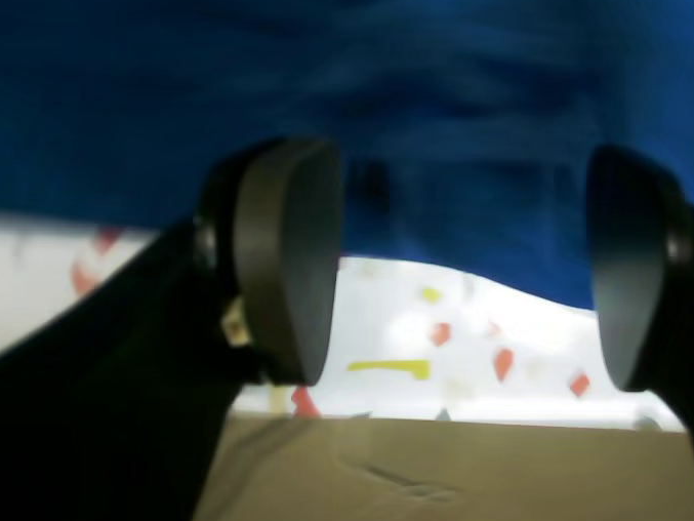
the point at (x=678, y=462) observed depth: 197 mm.
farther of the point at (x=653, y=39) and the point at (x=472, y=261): The point at (x=472, y=261).
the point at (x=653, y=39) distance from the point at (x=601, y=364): 109 mm.
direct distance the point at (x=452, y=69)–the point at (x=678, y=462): 167 mm.
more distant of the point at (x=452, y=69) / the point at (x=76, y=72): The point at (x=76, y=72).
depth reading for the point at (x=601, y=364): 186 mm.
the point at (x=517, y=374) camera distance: 192 mm.
